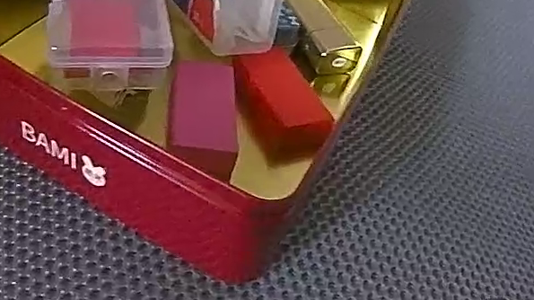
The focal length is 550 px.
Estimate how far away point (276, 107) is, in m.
0.296
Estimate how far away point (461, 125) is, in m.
0.348
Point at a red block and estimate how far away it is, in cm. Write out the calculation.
Position in the image: (288, 114)
Edges: (250, 121), (306, 81)
Apparent span = sqrt((306 - 250)^2 + (121 - 81)^2) = 69 px
Actual span: about 3.9 cm
Distance from the camera = focal length * actual span / apparent span = 550 * 3.9 / 69 = 31.1 cm
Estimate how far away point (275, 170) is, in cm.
29.2
